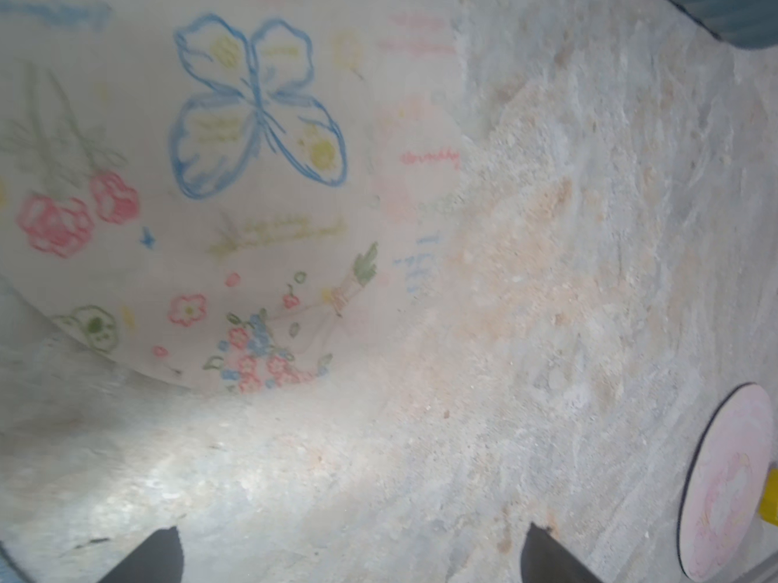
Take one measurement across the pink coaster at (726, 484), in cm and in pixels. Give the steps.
Real span ~ 17.6 cm
Edge pixels: (697, 581), (754, 383)
Span in the image = sqrt((754 - 697)**2 + (581 - 383)**2) = 206 px
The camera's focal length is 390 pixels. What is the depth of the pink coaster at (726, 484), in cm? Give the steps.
Distance from the camera = focal length * real span / span in the image = 390 * 17.6 / 206 = 33.3 cm
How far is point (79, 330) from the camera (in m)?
0.11
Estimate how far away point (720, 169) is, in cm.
27.2
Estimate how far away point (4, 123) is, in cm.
9.8
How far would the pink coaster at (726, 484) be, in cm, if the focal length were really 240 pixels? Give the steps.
Distance from the camera = focal length * real span / span in the image = 240 * 17.6 / 206 = 20.5 cm
